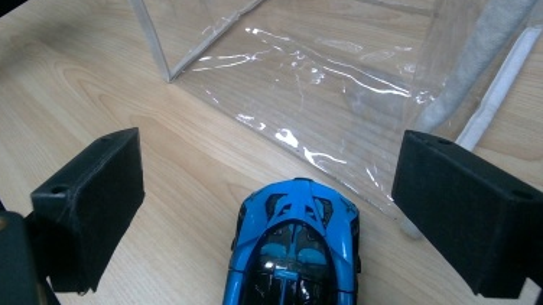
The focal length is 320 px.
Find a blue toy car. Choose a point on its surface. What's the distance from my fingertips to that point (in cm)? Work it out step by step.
Where the fingertips would meet: pixel (261, 149), depth ≈ 11.2 cm
Blue toy car: pixel (295, 260), depth ≈ 15.9 cm
Forward = object depth - fingertip depth = 15.9 - 11.2 = 4.7 cm
Right of the fingertips ≈ 2.1 cm
Down from the fingertips ≈ 5.9 cm
Distance = √(forward² + right² + down²) = √(4.7² + 2.1² + 5.9²) = 7.8 cm
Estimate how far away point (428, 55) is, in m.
0.255
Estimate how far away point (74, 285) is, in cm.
6.7
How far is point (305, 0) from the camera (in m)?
0.346
